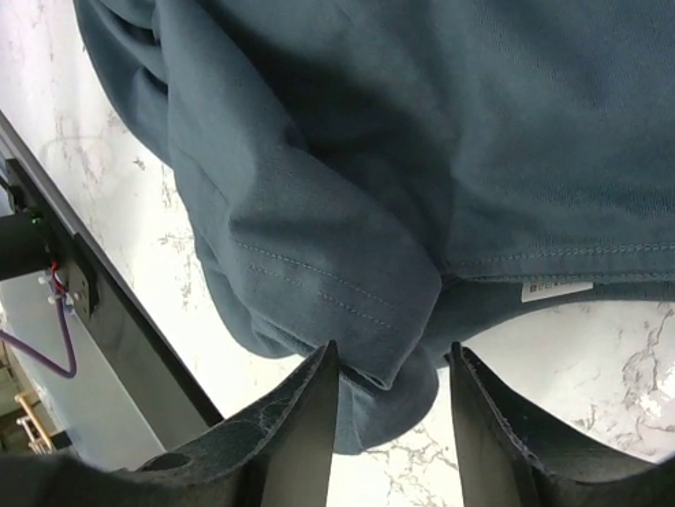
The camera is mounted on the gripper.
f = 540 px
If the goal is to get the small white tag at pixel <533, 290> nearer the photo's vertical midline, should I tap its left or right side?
right
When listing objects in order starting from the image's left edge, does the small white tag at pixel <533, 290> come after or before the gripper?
after
